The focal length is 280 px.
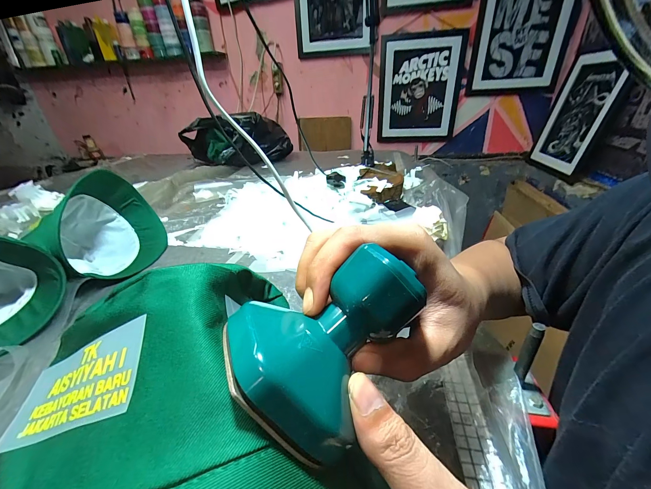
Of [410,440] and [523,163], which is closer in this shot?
[410,440]

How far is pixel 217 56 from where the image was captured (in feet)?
5.274

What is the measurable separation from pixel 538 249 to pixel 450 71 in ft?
4.927

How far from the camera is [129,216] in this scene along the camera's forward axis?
57.2cm

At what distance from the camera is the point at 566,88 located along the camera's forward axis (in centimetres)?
133.9

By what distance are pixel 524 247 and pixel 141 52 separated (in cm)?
232.4

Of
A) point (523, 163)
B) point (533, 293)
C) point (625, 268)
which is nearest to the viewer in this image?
point (625, 268)

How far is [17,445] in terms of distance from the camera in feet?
0.372

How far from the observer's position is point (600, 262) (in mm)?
237

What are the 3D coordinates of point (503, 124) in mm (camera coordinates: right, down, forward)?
(966, -649, 1499)

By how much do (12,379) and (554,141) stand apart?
189.3 cm

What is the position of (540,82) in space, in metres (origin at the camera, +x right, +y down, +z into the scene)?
(1.078, -0.811, 1.386)

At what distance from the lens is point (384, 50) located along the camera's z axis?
1392 millimetres

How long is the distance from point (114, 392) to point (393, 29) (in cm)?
182.3

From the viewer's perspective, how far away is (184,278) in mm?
128

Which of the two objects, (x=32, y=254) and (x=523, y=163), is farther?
(x=523, y=163)

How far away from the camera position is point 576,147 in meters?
1.201

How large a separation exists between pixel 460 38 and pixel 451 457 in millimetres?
1735

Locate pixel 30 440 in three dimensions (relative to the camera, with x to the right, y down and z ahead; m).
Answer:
(-0.119, 0.079, 0.112)

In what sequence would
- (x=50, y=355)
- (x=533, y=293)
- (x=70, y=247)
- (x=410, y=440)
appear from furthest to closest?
1. (x=70, y=247)
2. (x=50, y=355)
3. (x=533, y=293)
4. (x=410, y=440)

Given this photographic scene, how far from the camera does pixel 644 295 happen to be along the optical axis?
0.187m

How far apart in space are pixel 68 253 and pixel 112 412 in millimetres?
578

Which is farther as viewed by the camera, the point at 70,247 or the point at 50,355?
the point at 70,247
